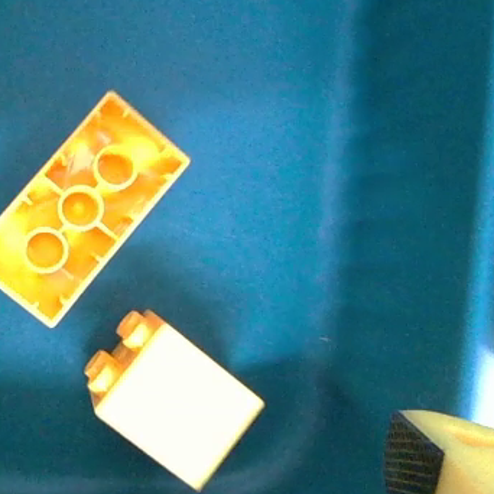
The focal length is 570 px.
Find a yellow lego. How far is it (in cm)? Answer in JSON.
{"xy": [49, 244], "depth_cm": 16.4}
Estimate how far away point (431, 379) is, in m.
0.157
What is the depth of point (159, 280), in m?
0.191
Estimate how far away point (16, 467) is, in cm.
18.0
